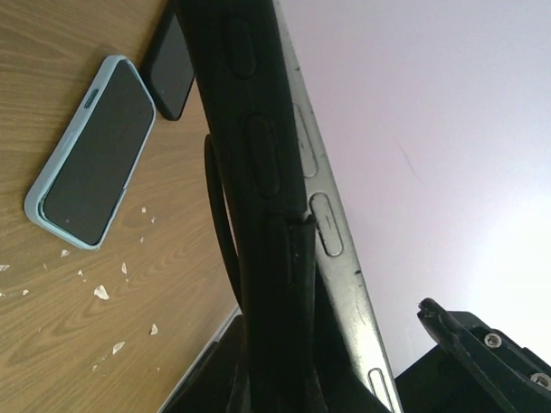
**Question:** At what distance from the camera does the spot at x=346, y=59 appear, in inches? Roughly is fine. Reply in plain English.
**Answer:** Roughly 26 in.

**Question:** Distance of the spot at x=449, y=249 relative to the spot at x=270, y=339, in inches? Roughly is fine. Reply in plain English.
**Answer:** Estimated: 29 in.

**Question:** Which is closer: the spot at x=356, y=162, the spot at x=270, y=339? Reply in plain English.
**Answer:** The closer one is the spot at x=270, y=339.

